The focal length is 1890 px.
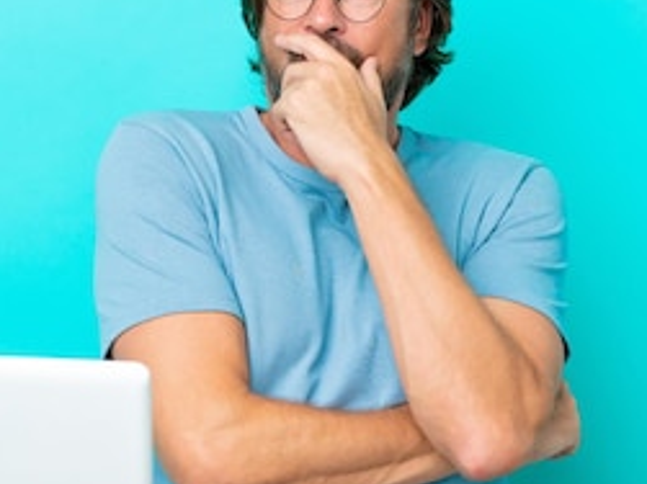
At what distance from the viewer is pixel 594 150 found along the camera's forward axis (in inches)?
113

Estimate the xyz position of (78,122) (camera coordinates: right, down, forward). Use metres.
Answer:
(-0.36, -0.18, 2.82)

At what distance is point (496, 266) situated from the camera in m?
2.33

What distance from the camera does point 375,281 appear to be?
2173 mm

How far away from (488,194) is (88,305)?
0.72 metres

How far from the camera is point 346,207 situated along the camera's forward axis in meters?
2.40

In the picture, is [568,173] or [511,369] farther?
[568,173]

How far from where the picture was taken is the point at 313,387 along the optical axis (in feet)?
7.41

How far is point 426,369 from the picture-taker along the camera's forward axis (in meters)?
2.07

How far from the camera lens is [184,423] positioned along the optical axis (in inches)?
79.4

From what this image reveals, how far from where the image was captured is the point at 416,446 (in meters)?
2.13

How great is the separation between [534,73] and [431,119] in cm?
18

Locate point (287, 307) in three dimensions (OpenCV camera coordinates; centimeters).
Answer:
(-4, 8, 227)

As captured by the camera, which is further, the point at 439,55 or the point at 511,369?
the point at 439,55

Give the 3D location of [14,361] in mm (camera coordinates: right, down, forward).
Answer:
(-224, 87, 1371)

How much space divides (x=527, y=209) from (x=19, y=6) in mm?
887

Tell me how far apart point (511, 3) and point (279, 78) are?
1.76 ft

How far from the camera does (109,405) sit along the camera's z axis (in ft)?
4.43

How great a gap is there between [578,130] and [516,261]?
59cm

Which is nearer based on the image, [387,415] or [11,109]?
[387,415]

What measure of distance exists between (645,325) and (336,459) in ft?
3.18
